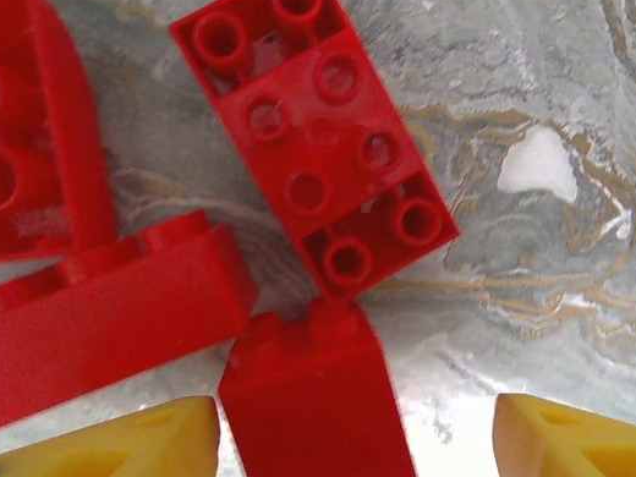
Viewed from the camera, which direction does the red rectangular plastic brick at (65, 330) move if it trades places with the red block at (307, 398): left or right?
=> right
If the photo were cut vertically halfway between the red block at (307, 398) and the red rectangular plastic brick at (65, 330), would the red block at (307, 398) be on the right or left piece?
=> right
